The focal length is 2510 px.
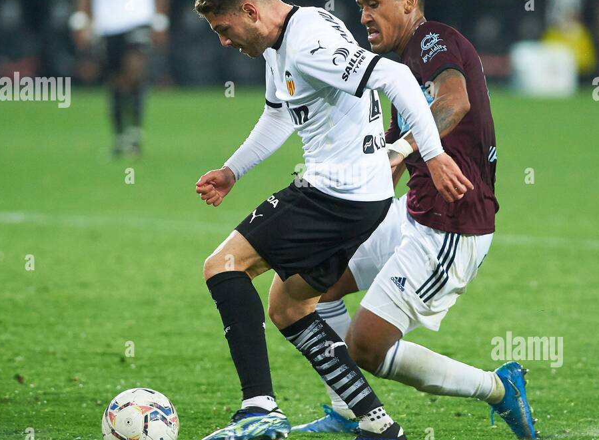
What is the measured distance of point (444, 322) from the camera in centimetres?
1328

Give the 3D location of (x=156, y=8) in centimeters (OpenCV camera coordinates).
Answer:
(-153, -228, 2699)

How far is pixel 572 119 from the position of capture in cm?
3663

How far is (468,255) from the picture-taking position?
8994 millimetres

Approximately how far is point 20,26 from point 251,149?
111ft

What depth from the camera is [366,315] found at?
8.86 m

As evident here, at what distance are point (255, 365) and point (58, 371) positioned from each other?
9.02ft

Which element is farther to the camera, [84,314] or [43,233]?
[43,233]

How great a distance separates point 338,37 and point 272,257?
2.67 ft

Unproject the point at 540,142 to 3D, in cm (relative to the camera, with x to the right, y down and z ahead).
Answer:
(293, -95, 3048)

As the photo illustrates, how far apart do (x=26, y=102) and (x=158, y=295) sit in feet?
90.2

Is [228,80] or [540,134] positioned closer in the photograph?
[540,134]

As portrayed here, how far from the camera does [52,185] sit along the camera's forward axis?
2329 cm

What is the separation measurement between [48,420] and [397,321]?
1.44 m

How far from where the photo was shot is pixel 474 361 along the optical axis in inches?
449

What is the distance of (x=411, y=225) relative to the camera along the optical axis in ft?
30.2

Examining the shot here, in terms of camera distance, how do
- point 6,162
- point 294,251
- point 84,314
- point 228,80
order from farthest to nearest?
point 228,80, point 6,162, point 84,314, point 294,251

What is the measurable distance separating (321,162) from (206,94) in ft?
115

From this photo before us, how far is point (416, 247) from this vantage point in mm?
8988

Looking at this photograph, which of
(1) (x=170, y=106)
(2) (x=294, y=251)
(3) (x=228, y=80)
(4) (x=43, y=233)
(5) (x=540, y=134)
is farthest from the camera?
(3) (x=228, y=80)

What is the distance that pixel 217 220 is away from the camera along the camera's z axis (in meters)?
19.9

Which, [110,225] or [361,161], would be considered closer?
[361,161]

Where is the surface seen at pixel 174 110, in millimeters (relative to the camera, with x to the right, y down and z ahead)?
(-1846, -1619, 37206)
